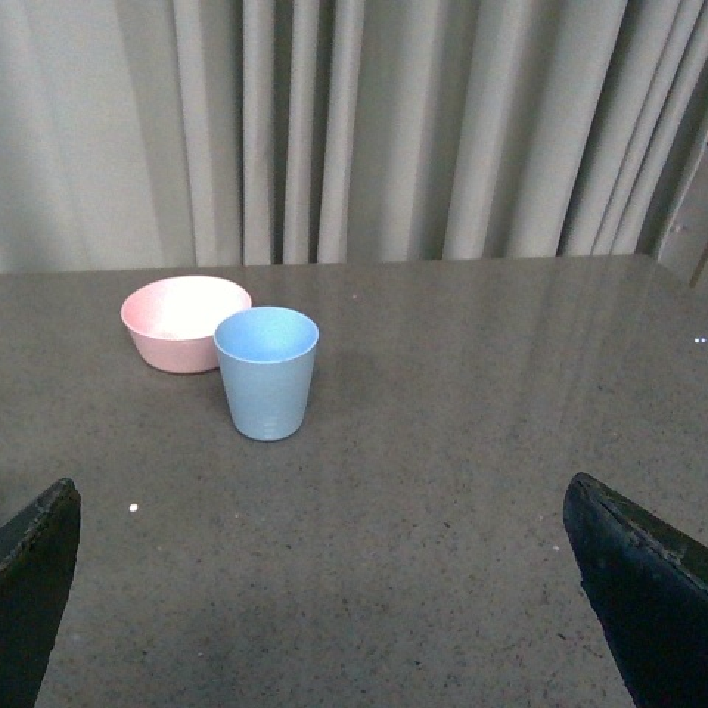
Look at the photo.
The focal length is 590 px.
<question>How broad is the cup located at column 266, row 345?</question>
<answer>6.4 cm</answer>
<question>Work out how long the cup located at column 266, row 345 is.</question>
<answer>10.3 cm</answer>
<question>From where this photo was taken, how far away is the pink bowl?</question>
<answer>58.2 cm</answer>
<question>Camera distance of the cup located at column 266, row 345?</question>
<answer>46.8 cm</answer>
